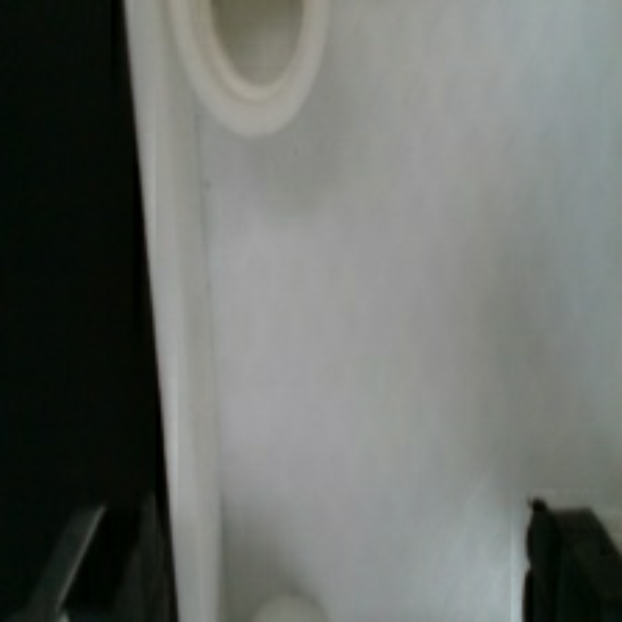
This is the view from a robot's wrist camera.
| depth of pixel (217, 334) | 12.7 centimeters. |
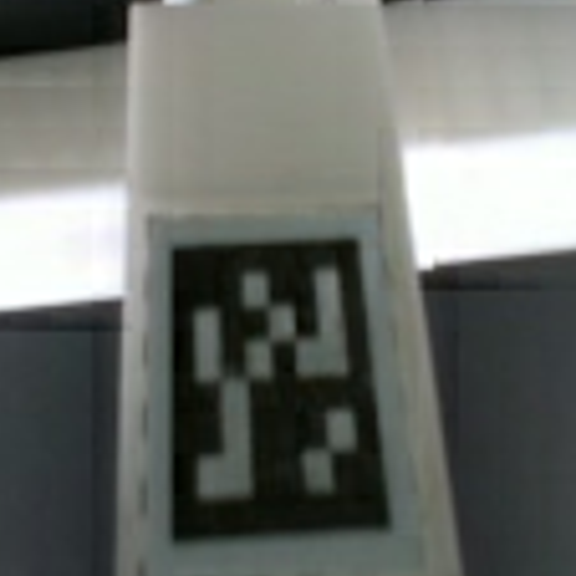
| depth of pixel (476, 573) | 29.8 centimeters. |
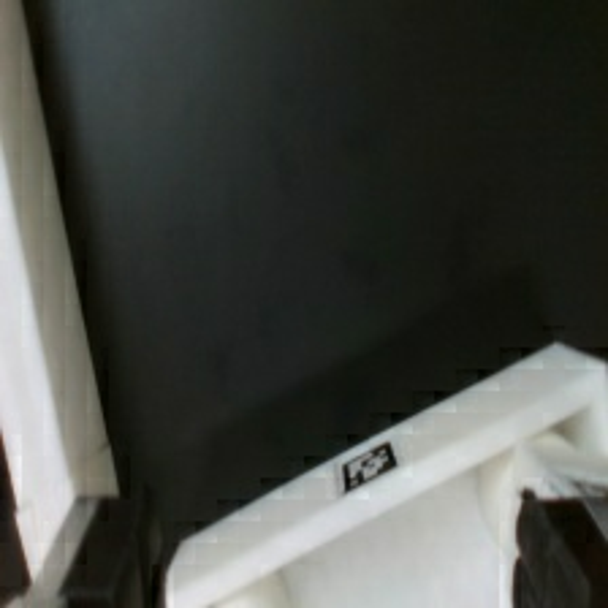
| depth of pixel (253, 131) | 17.9 centimeters. |
